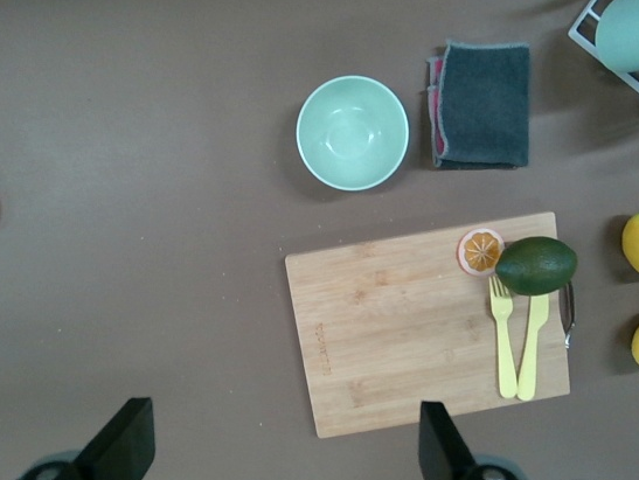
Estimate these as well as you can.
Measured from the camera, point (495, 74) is 20.3 inches away.
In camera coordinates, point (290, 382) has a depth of 22.5 inches.
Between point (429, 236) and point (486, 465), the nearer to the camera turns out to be point (486, 465).
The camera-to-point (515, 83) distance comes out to 20.4 inches.
